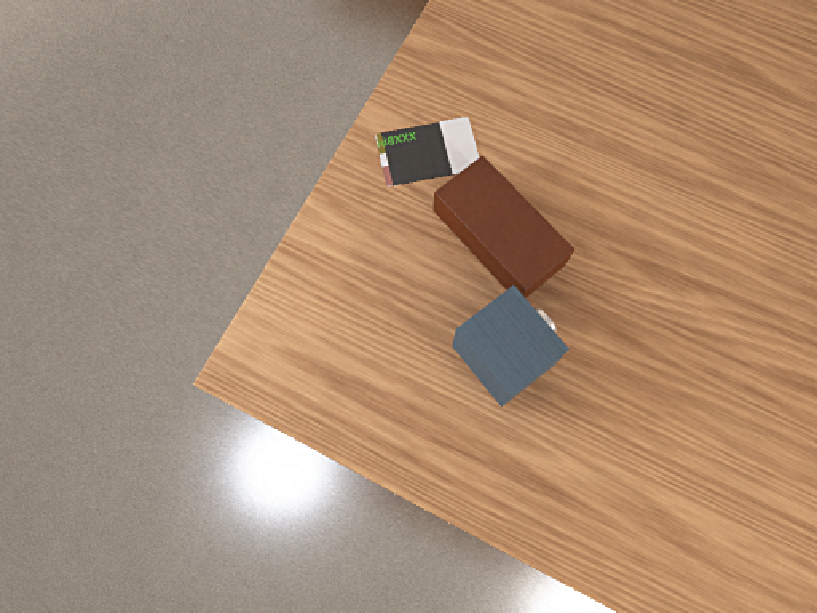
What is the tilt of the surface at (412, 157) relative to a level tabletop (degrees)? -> 0
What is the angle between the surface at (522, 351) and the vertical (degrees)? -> 90
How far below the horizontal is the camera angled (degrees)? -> 73
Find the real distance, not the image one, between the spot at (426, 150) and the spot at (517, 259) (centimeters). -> 14.1
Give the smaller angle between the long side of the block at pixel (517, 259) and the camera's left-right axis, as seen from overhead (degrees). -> 50
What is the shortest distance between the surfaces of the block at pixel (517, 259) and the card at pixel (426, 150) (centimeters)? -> 0.6
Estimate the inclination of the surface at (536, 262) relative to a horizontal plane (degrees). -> 0
